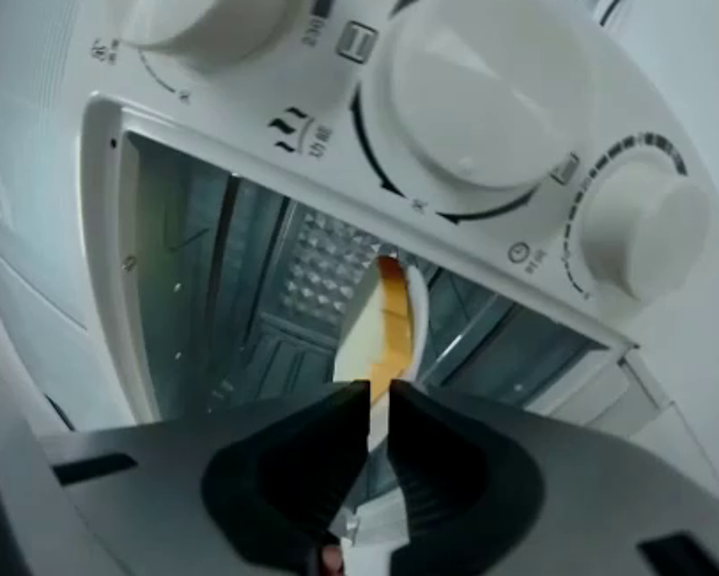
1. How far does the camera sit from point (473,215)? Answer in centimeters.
The distance between the lens and point (473,215) is 6.0 centimeters.
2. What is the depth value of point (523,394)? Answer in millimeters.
The depth of point (523,394) is 153 millimeters.
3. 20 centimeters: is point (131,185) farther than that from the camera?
no
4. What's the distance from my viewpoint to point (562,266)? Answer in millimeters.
Seen from the camera, point (562,266) lies at a depth of 67 millimeters.
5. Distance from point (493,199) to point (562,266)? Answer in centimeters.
The straight-line distance between point (562,266) and point (493,199) is 3.3 centimeters.
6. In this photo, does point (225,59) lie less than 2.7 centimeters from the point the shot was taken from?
no
